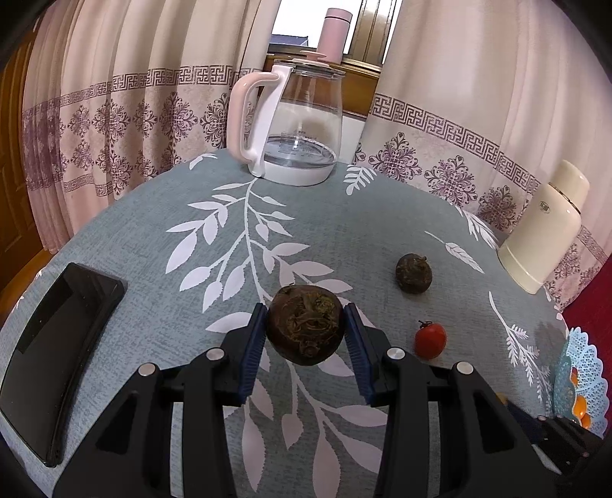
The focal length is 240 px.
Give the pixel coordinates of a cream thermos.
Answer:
[543,234]

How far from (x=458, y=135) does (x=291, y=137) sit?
0.389 meters

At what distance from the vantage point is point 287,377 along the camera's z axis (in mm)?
136

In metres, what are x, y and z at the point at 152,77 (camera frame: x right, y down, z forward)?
(-0.381, -0.436, 0.380)

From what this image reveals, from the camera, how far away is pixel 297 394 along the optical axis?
0.127 metres

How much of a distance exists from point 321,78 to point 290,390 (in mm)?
358

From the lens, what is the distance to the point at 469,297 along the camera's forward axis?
228 mm

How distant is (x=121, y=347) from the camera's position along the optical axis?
0.114m

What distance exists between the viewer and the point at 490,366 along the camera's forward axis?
15.8cm

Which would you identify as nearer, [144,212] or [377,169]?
[144,212]

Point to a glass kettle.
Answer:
(294, 126)

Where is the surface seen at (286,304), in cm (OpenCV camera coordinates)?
(-0.8, 2.6, 11.1)

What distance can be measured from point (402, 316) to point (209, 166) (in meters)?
0.332

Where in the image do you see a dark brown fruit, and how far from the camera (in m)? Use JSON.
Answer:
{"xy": [305, 325], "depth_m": 0.103}

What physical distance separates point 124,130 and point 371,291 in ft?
2.434

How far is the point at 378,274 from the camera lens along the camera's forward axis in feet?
0.751

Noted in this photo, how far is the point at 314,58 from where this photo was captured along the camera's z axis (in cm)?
26.2

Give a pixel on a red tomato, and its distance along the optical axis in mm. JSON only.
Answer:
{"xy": [431, 340], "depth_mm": 156}

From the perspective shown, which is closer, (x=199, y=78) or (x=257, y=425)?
(x=257, y=425)

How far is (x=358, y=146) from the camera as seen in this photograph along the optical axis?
46.6cm

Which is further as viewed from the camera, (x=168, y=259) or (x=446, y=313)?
(x=446, y=313)

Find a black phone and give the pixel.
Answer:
(53, 353)
